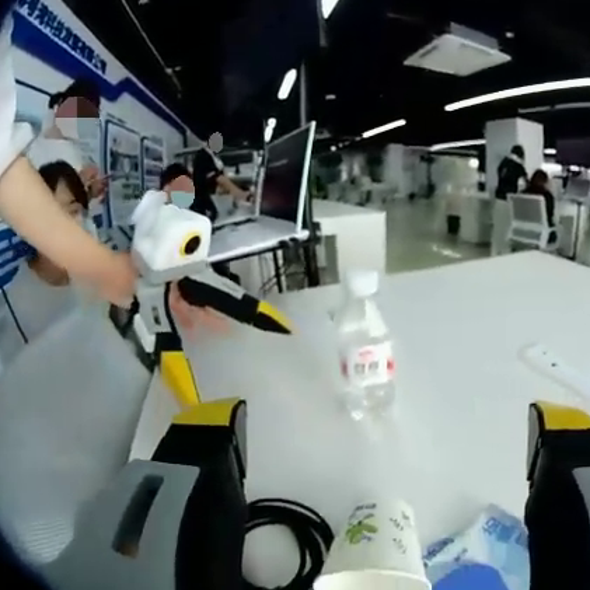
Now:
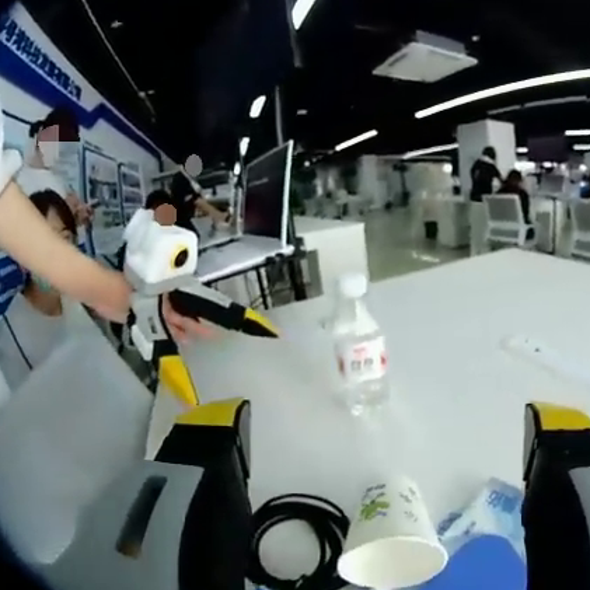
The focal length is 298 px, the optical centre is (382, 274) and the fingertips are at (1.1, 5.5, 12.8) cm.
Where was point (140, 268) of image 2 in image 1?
[148, 254]
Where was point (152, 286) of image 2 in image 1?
[158, 274]
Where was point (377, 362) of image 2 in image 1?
[383, 366]
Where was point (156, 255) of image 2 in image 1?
[165, 242]
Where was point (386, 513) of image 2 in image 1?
[372, 539]
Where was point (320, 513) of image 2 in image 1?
[303, 520]
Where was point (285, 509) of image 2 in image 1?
[268, 512]
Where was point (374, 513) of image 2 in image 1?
[360, 536]
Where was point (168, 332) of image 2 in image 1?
[173, 324]
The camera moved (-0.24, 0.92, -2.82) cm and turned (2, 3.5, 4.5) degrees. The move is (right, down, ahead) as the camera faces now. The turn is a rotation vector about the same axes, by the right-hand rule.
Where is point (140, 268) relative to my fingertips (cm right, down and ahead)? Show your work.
Match in image 1: (148, 254)
Lens distortion: too large to triangulate
Depth by eye ≈ 21.8 cm
Right of the camera ≈ -23.5 cm
Down from the camera ≈ -0.6 cm
Offset = (right, down, depth) - fingertips = (-23.5, -0.6, 21.8) - (1.1, 5.5, 12.8) = (-24.6, -6.1, 9.0) cm
Between the fingers? no
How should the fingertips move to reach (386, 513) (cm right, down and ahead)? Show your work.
Match in image 1: (372, 539)
Lens distortion: too large to triangulate
Depth by eye ≈ 15.0 cm
Right of the camera ≈ 0.2 cm
Down from the camera ≈ 15.8 cm
Offset = (right, down, depth) - fingertips = (0.2, 15.8, 15.0) - (1.1, 5.5, 12.8) = (-0.9, 10.3, 2.2) cm
Between the fingers? no
